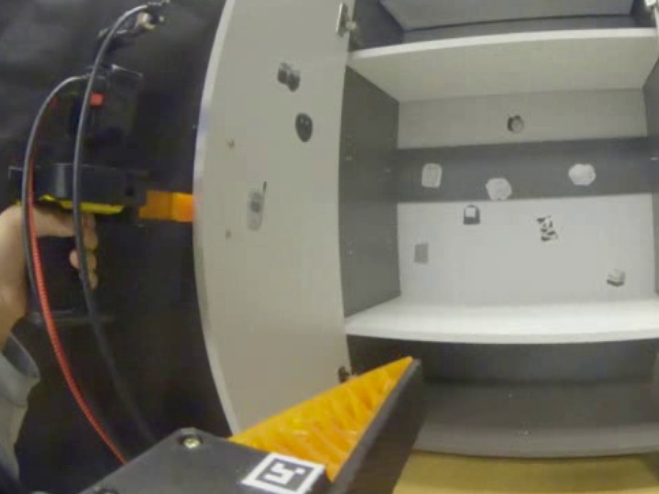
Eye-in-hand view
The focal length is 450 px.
**Question:** quick q: the point at (x=636, y=7) under 100 cm from the cam?
**Answer:** yep

**Question:** how far away is the point at (x=455, y=79) from the camera in this shot
**Answer:** 68.6 cm

**Question:** Is the point at (x=203, y=115) or the point at (x=617, y=268) the nearer one?
**Answer:** the point at (x=203, y=115)

**Question:** What's the camera-distance offset of the point at (x=392, y=130) beyond the point at (x=598, y=119)?
**Answer:** 17.1 cm

**Question:** If I'm looking through this camera, how far away is the point at (x=274, y=430)?
**Answer:** 11.8 cm

**Question:** distance the point at (x=636, y=7) and the point at (x=598, y=119)
**Answer:** 26.2 cm

**Question:** How far apart, point to point, are the point at (x=203, y=115) and the point at (x=392, y=130)?
**Answer:** 51.3 cm

